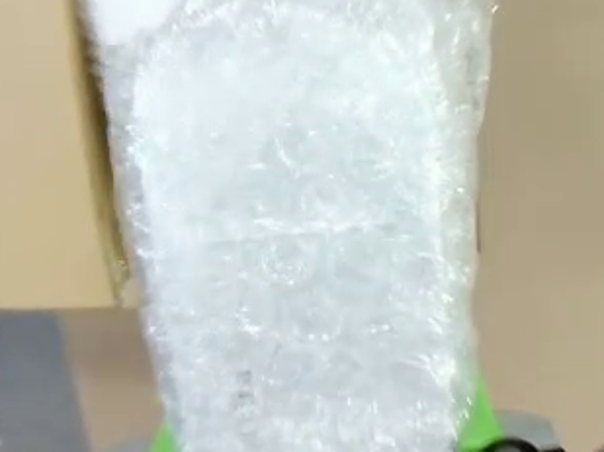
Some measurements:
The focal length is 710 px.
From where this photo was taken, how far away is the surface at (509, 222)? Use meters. About 0.420m.
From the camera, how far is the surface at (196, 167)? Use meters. About 0.107m.
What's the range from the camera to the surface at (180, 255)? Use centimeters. About 11.0cm.
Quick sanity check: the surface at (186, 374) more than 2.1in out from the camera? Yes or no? Yes.
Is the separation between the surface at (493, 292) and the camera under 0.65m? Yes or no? Yes.
